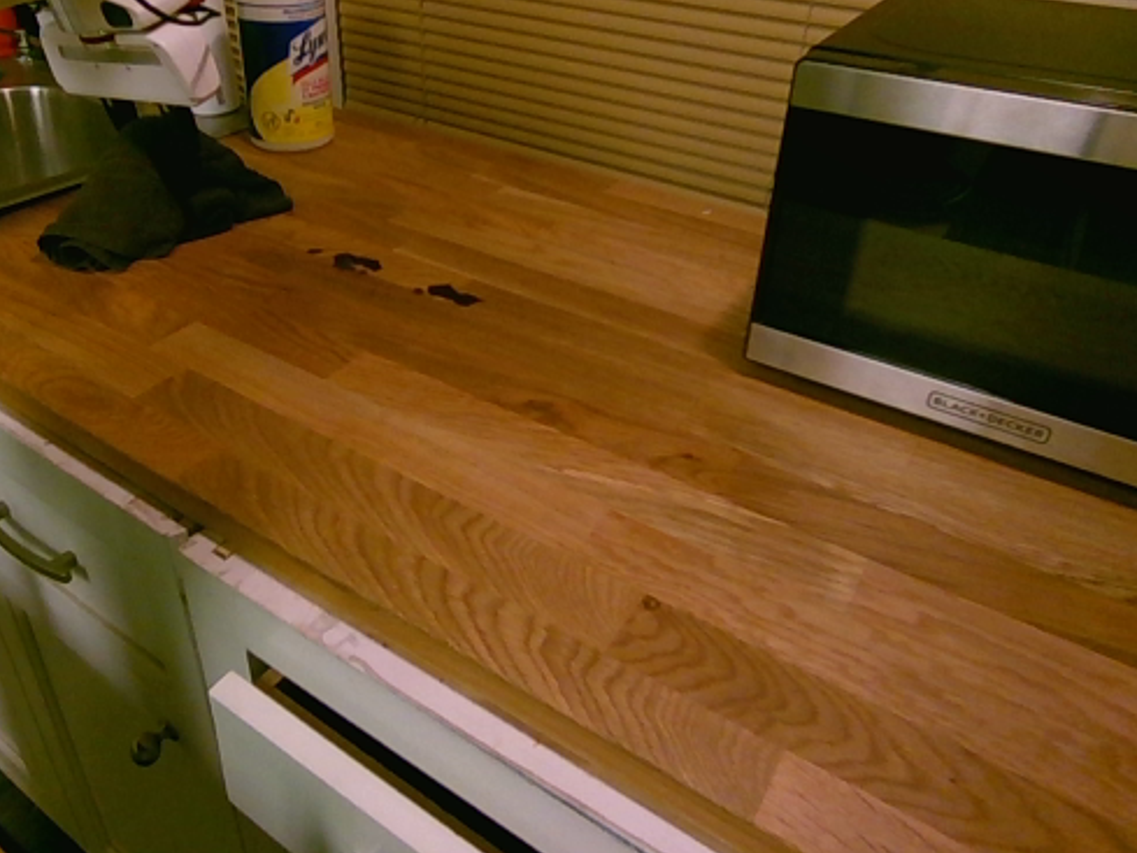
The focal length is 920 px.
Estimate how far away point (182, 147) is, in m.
0.90
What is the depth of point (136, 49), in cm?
83.4
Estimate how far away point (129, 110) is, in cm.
92.6
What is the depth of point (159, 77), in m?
0.84
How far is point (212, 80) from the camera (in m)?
0.84
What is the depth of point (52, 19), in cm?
87.7
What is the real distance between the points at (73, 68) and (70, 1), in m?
0.11
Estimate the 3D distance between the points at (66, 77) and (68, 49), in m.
0.04
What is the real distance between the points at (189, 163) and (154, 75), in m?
0.10
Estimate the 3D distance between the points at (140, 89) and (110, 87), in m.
0.04
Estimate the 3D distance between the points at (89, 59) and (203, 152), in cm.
13.3
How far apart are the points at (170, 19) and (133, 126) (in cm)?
16.1
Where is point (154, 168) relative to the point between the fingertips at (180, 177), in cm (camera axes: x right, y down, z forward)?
-3.1, -1.2, 1.2
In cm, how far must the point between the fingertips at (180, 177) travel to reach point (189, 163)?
5.0
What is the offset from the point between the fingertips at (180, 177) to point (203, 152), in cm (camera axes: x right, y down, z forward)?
3.5, -2.0, -3.8
